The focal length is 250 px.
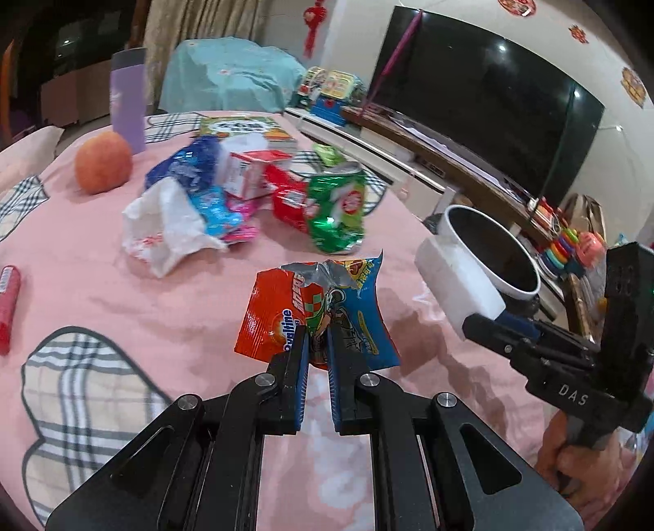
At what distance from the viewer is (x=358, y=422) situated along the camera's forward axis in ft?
0.212

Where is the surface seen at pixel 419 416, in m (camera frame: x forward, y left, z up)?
(0.063, -0.032, -0.045)

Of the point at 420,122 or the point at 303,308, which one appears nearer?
the point at 303,308

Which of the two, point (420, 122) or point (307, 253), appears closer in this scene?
point (307, 253)

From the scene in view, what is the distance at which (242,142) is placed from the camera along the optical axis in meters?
0.277

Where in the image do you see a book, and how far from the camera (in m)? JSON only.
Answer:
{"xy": [245, 127], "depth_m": 0.402}

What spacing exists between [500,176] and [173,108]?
220.3cm

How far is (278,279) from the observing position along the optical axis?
123 mm

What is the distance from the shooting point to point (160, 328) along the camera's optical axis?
0.510 ft

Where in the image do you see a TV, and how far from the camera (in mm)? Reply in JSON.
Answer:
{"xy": [487, 102], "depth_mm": 800}

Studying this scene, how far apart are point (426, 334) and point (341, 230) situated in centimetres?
12.8

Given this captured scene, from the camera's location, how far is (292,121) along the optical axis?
1.449 metres

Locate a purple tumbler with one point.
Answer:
(128, 98)

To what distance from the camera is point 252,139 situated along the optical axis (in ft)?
0.948

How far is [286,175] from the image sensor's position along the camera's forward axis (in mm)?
251

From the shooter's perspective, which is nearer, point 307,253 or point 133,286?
point 133,286

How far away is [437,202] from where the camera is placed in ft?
3.474

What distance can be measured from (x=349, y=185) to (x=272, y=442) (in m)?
0.218

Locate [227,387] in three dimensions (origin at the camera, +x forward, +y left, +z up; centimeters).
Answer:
(14.1, 5.5, -7.6)

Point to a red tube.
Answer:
(8, 302)

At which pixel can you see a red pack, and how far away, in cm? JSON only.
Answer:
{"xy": [288, 200], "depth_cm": 23.6}

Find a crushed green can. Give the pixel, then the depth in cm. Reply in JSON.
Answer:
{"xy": [337, 208], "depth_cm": 23.8}

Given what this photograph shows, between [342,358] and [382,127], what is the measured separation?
129.1 cm
